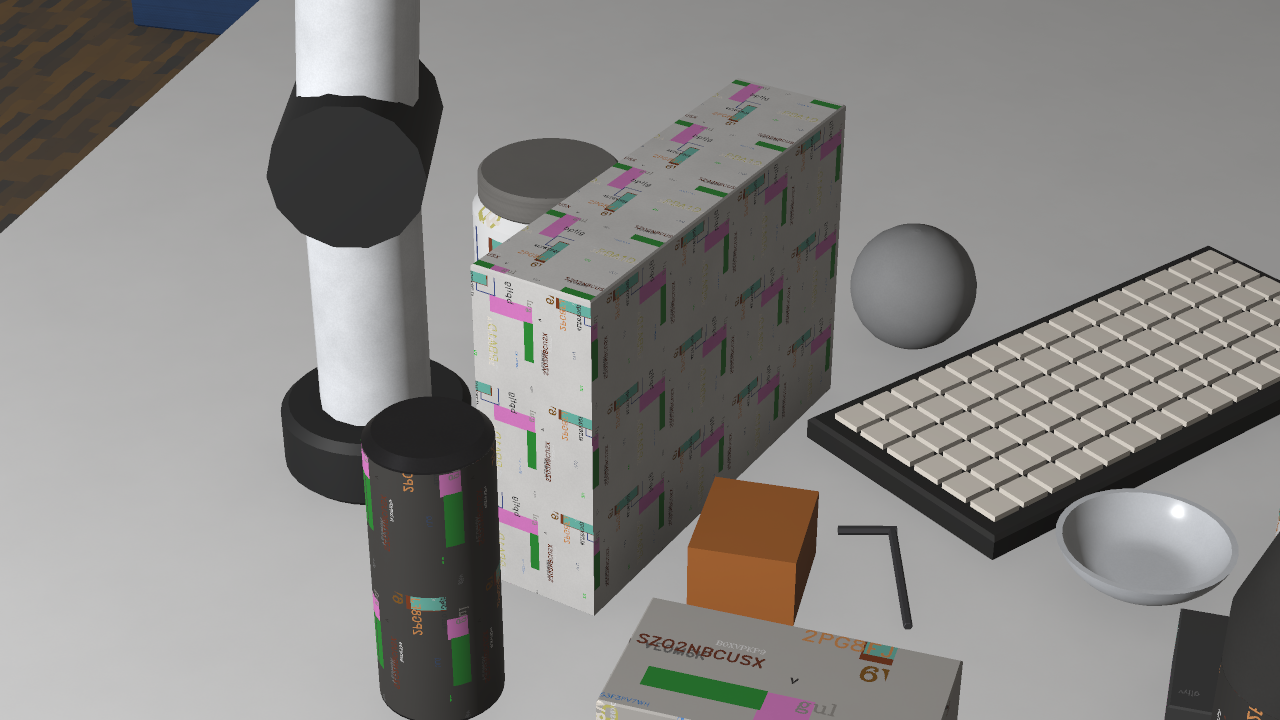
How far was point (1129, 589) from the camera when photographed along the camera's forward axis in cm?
96.9

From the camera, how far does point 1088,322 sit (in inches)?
46.25

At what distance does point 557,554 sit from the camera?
98.0 centimetres

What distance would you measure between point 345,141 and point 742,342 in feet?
0.69

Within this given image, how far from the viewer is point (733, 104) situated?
1.06m

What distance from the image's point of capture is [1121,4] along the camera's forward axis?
1.60 m

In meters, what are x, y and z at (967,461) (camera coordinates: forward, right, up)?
(1.062, 0.157, -0.049)

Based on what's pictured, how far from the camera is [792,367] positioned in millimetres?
1098

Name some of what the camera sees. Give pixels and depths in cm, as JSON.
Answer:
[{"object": "keyboard", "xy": [1072, 402], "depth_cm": 110.7}, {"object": "hex key", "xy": [895, 559], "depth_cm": 101.6}]

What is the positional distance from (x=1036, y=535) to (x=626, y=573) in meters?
0.20

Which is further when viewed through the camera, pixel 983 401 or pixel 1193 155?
pixel 1193 155

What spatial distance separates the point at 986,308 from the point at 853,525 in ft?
0.74

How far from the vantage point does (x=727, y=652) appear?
2.760 ft

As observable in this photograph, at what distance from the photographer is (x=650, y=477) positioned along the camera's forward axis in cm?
99.5

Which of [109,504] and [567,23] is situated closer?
[109,504]

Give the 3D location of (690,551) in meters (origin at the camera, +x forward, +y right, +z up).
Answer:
(0.972, 0.022, -0.084)

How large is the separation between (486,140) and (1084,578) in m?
0.56

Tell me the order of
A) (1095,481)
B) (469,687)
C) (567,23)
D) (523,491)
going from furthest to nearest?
(567,23) > (1095,481) > (523,491) > (469,687)
